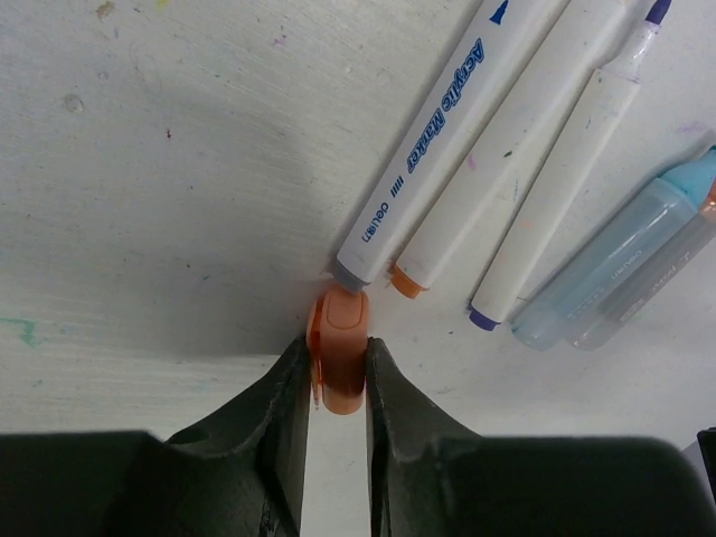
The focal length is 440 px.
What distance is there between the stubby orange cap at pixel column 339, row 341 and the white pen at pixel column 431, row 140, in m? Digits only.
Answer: 0.062
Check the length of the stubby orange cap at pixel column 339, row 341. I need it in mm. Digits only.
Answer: 42
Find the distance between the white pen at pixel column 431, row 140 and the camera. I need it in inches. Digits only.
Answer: 4.2
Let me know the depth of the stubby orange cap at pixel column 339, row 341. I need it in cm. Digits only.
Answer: 12.9
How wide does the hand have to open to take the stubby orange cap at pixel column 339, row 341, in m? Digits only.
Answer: 0.018
